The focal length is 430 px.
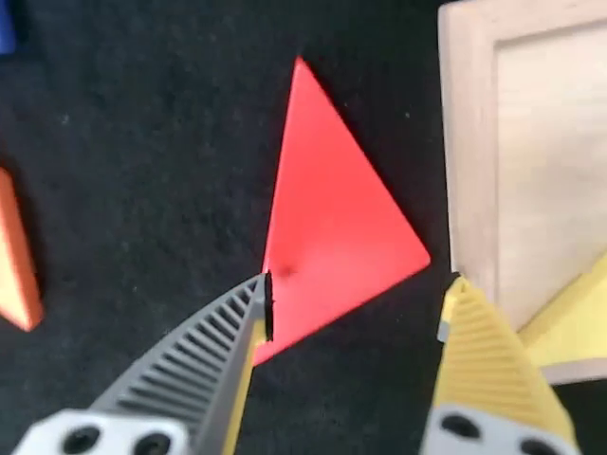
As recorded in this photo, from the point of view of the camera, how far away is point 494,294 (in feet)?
0.446

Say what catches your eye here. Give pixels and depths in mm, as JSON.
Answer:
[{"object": "black desk", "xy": [141, 141], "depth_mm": 121}, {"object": "flat red triangle", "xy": [332, 200], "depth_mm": 126}, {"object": "square wooden tray", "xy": [469, 141], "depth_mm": 115}]

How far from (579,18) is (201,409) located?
0.399ft

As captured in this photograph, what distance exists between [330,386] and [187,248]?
0.071m

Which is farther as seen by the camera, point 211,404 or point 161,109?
point 161,109

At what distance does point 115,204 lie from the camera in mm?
128

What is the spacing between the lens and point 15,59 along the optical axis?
113mm

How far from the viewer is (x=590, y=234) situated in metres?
0.130

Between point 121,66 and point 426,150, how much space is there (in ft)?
0.280

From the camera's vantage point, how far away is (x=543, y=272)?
0.135 metres

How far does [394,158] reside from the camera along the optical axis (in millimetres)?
123

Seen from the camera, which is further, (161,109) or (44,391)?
(44,391)

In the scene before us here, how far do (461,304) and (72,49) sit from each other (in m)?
0.120

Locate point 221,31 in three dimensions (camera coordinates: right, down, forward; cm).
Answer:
(-1.8, -4.9, 11.0)

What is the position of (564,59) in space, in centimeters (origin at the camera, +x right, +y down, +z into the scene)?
(7.0, -4.2, 11.1)

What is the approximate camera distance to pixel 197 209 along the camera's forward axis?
0.128 metres

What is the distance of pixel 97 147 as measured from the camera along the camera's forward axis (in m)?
0.122

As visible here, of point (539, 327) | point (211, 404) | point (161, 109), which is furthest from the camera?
point (539, 327)
